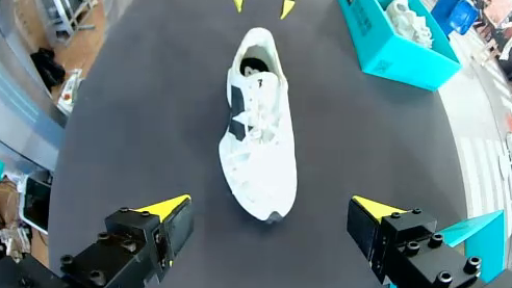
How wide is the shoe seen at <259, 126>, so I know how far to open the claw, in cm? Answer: 9.2
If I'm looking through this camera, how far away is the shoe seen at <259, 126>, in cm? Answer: 29.1
